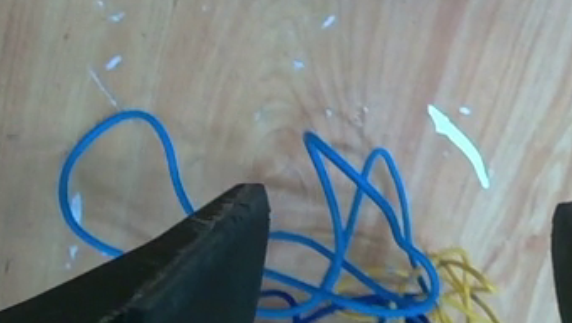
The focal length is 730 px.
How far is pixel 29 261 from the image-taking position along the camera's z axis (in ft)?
0.63

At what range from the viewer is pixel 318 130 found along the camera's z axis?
0.658 ft

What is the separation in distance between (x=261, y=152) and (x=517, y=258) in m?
0.09

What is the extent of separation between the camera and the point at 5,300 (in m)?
0.19

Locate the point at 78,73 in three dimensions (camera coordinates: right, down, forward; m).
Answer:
(-0.048, -0.021, 0.182)

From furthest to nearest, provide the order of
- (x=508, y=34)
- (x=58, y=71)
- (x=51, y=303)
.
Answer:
(x=508, y=34)
(x=58, y=71)
(x=51, y=303)

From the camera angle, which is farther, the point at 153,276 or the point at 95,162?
the point at 95,162

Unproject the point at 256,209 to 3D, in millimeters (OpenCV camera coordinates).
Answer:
(-5, 9, 142)

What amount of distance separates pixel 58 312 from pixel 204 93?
10.8cm

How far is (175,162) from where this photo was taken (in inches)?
7.60

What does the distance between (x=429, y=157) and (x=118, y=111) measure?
0.09 metres

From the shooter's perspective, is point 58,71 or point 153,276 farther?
point 58,71

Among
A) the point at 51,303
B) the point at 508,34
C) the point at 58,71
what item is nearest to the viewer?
the point at 51,303

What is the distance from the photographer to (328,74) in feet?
0.65

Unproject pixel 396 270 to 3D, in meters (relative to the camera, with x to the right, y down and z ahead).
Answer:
(0.034, 0.033, 0.220)

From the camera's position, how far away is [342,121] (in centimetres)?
20.2

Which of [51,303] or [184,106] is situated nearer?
[51,303]

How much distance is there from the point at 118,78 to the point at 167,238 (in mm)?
77

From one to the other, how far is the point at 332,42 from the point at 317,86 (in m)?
0.01

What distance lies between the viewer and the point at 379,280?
220 mm

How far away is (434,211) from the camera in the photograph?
0.22m

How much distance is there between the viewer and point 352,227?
21.1 cm

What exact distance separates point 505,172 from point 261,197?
10.2 centimetres
